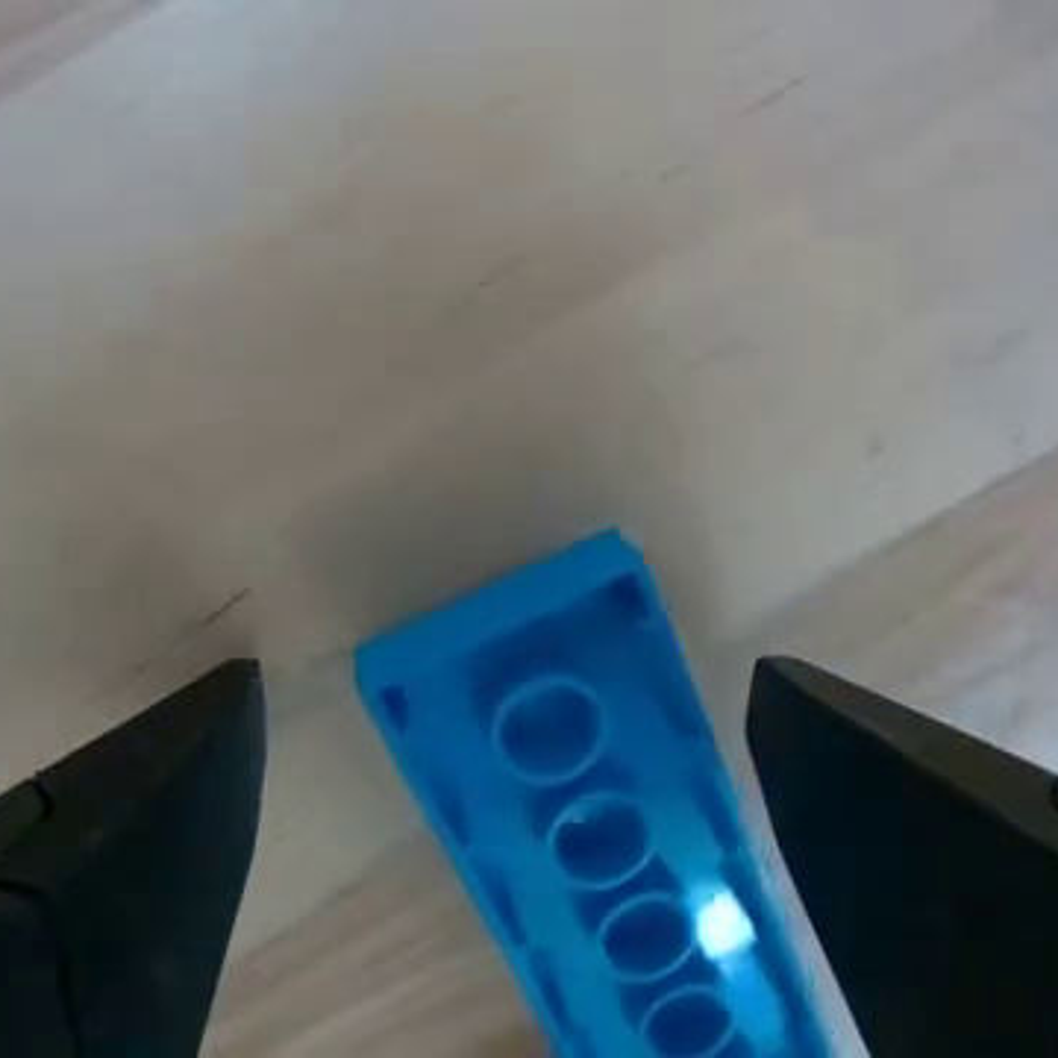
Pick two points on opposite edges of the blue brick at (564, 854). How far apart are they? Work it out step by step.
Actual size ≈ 3.3 cm
Endpoints: (470, 893), (734, 785)
Size in the image = √((734 − 470)² + (893 − 785)²) = 285 px
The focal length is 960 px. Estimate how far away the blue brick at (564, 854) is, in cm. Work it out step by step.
Distance from the camera = focal length × actual size / size in the image = 960 × 3.3 / 285 = 11.1 cm
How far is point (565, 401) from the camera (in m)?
0.108
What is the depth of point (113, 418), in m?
0.101
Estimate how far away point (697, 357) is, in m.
0.109
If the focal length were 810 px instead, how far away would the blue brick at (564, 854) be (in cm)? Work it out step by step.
Distance from the camera = focal length × actual size / size in the image = 810 × 3.3 / 285 = 9.4 cm
